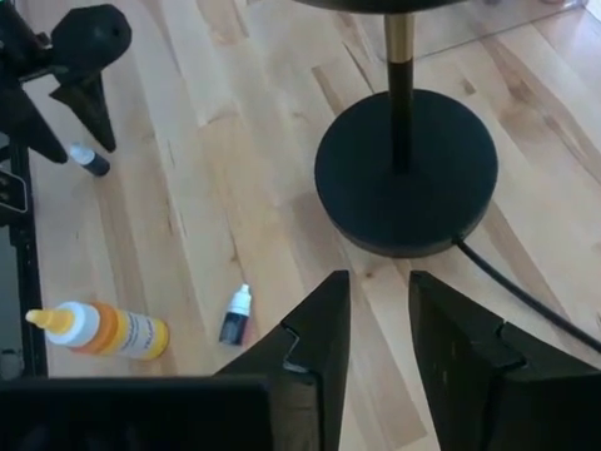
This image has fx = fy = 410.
If this photo were mirrored horizontally, on which side of the gripper would the orange bottle at [93, 327] appear, left or right?
(1) right (2) left

(1)

If the gripper needs to reach the orange bottle at [93, 327], does it go left or right from the camera's viewpoint?
(1) right (2) left

(2)

